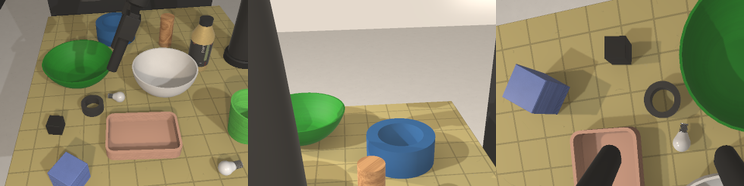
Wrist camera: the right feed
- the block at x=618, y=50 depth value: 23.6 centimeters
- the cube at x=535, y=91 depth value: 24.7 centimeters
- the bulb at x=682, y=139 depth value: 19.6 centimeters
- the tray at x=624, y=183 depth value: 23.3 centimeters
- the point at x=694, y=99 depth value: 17.0 centimeters
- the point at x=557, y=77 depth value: 29.5 centimeters
